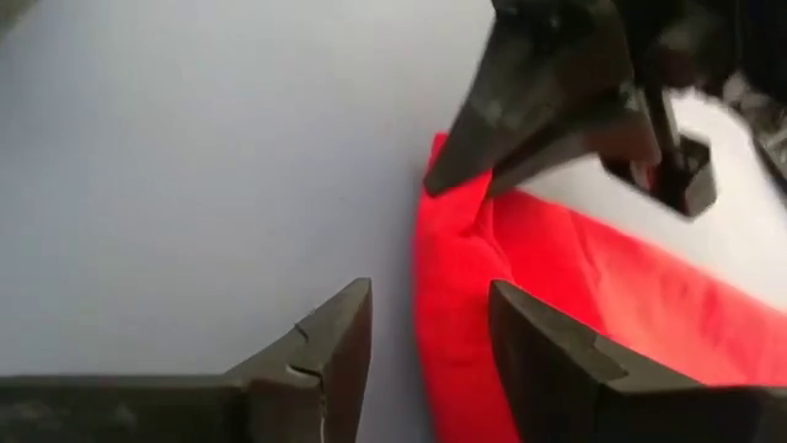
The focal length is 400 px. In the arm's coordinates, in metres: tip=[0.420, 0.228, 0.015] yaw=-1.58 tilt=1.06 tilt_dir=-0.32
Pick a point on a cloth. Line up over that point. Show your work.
Cloth: at (668, 311)
Spot straight below the gripper: (390, 321)
Gap right in the picture ≈ 0.148 m
Gap up in the picture ≈ 0.028 m
Picture right, in the arm's axes = (cos(yaw), sin(yaw)) = (cos(-1.58), sin(-1.58)) = (-0.009, -1.000)
Picture up, in the arm's axes = (-sin(yaw), cos(yaw)) = (1.000, -0.009)
Move = gap right × picture right + gap up × picture up = 0.148 × (-0.009, -1.000) + 0.028 × (1.000, -0.009) = (0.027, -0.148) m
New position = tip + move = (0.420, 0.228) + (0.027, -0.148) = (0.447, 0.080) m
Distance to move = √(0.027² + (-0.148)²) = 0.150 m
Lined up before the move (within 0.02 m)? 0.150 ≥ 0.02, so no
